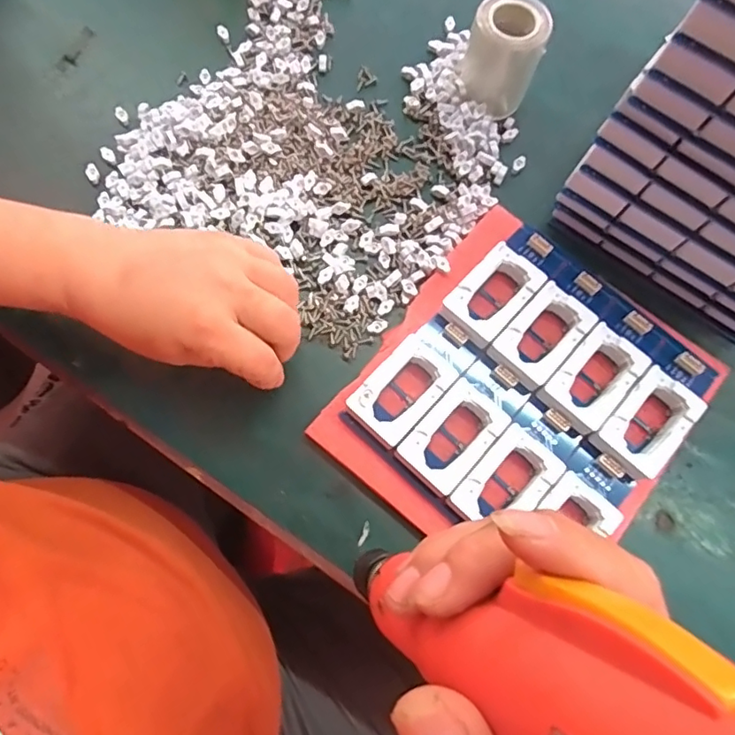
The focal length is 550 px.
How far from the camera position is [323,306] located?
0.368 metres

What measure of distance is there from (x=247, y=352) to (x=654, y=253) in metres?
0.276

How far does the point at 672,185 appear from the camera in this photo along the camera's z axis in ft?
1.091

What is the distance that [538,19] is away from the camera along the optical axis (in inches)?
14.87

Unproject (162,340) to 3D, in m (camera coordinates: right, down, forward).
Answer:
(-0.111, -0.014, 0.292)

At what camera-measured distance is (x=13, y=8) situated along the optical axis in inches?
17.36

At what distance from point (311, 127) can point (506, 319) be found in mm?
204

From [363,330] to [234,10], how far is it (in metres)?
0.291

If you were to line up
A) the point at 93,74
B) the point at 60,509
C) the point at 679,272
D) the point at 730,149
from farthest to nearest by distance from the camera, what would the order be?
the point at 93,74 > the point at 679,272 > the point at 60,509 > the point at 730,149

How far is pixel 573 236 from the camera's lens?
404 millimetres

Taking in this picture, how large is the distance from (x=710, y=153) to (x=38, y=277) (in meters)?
0.365

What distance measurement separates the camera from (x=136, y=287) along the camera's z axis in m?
0.284

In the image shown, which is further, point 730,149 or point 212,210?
point 212,210

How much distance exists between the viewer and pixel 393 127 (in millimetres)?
418

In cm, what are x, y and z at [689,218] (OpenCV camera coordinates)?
(19.4, -9.0, 34.1)

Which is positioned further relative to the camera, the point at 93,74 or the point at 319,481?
the point at 93,74

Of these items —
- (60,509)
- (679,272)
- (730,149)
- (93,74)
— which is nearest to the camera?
(730,149)

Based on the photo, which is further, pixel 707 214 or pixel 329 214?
pixel 329 214

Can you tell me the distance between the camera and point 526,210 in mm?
408

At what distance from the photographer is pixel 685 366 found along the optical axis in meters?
0.364

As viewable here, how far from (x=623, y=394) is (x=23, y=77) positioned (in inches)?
19.19

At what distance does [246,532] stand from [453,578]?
0.450m

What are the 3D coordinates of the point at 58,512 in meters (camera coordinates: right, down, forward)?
(-0.186, 0.087, 0.322)
